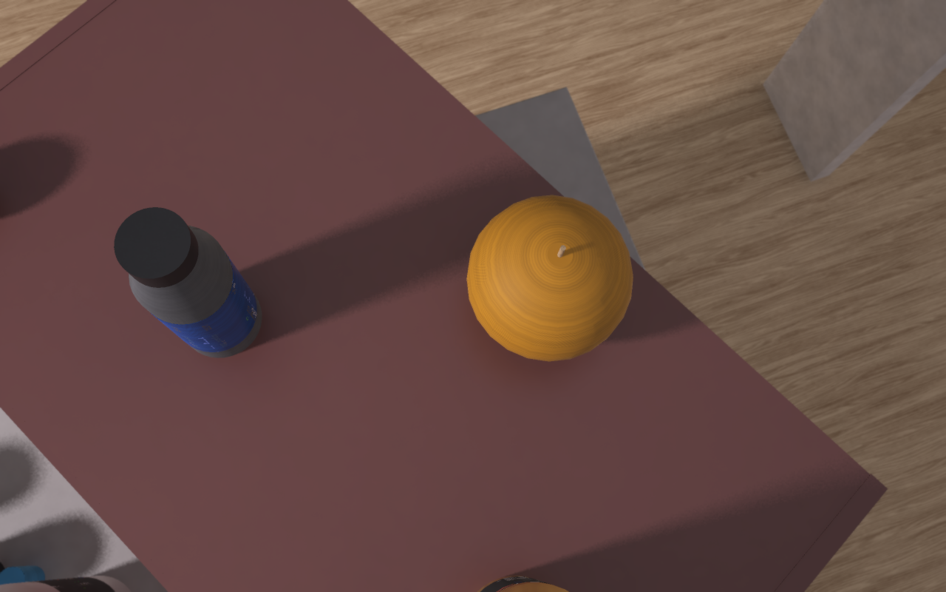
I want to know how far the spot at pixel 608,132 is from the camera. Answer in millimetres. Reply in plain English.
In this image, the depth of the spot at pixel 608,132 is roughly 1691 mm.

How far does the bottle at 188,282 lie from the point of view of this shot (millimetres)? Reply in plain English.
Along the camera's viewing axis, the bottle at 188,282 is 376 mm out.

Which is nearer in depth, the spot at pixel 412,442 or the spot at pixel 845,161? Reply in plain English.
Out of the spot at pixel 412,442 and the spot at pixel 845,161, closest to the camera is the spot at pixel 412,442.

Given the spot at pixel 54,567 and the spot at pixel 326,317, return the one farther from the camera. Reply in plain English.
Measured from the camera, the farther of the spot at pixel 54,567 and the spot at pixel 326,317 is the spot at pixel 54,567.

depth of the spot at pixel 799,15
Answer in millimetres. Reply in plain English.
The z-distance from the camera to the spot at pixel 799,15 is 1778 mm.

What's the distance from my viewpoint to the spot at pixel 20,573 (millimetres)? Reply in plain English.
The depth of the spot at pixel 20,573 is 792 mm.

